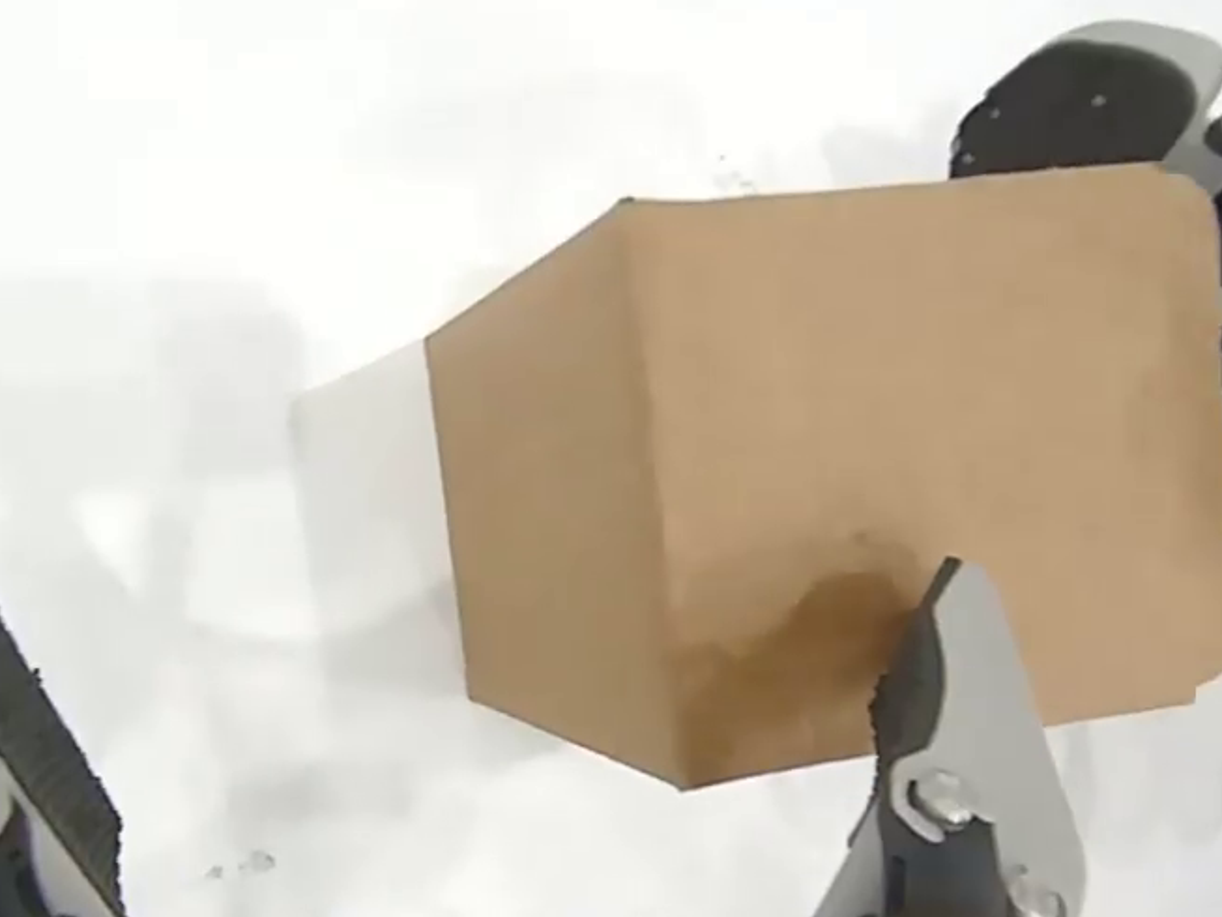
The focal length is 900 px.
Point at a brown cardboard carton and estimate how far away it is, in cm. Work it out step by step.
Pixel: (715, 438)
Edges: (814, 194), (855, 754)
Size in the image = √((855 − 814)² + (754 − 194)²) = 561 px
Real size ≈ 7.7 cm
Distance from the camera = focal length × real size / size in the image = 900 × 7.7 / 561 = 12.4 cm
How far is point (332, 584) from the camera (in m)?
0.183
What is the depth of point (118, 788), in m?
0.166
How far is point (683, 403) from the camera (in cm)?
11.8
